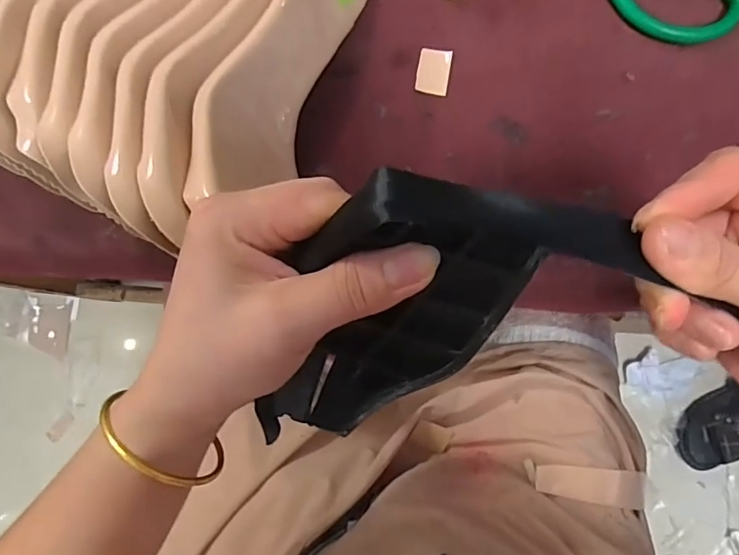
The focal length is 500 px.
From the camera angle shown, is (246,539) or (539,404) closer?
(246,539)

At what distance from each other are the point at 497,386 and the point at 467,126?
0.196 meters

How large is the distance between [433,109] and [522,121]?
6.0cm

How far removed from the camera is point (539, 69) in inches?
13.27

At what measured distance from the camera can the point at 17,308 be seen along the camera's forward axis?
1.050m

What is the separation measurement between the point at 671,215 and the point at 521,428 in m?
0.258

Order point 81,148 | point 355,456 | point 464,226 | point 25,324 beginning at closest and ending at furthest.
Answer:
1. point 464,226
2. point 81,148
3. point 355,456
4. point 25,324

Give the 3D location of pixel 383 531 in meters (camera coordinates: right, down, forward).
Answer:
(0.009, 0.161, 0.320)

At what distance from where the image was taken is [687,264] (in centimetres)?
18.2

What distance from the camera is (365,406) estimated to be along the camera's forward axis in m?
0.222

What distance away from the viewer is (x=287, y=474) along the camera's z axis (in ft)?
1.227

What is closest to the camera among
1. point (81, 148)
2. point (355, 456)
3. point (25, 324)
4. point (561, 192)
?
point (81, 148)

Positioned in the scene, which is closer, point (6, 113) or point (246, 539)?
point (6, 113)

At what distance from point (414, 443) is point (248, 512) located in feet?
0.437

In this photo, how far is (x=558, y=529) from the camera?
348 mm

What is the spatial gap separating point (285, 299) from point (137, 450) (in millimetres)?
87

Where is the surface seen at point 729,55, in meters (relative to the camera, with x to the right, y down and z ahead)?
(0.238, -0.147, 0.332)

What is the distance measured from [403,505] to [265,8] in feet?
1.079

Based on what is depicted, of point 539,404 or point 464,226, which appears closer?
point 464,226

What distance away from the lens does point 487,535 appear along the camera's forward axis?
13.10 inches

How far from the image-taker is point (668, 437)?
3.092 ft

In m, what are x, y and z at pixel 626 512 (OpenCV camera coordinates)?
(0.193, 0.176, 0.378)

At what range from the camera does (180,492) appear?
0.222 meters
